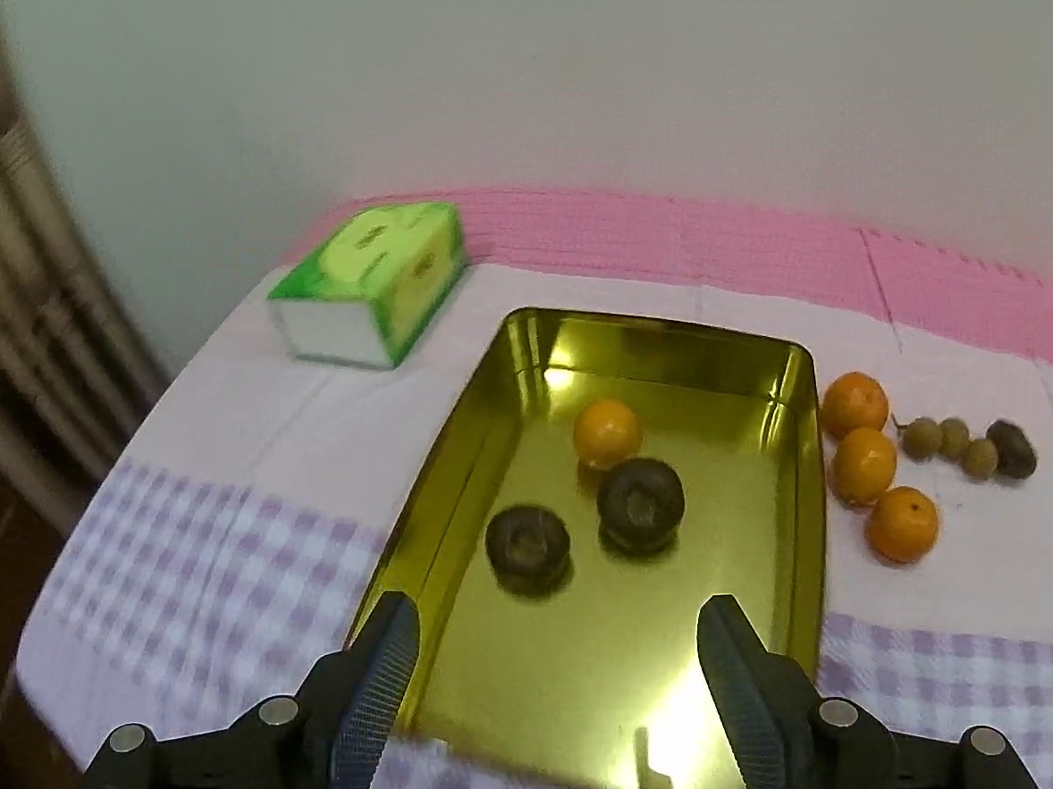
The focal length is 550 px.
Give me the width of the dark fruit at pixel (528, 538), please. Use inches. 1.5 in
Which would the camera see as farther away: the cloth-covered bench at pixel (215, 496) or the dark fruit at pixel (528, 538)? the cloth-covered bench
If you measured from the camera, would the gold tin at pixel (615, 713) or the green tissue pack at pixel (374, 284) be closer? the gold tin
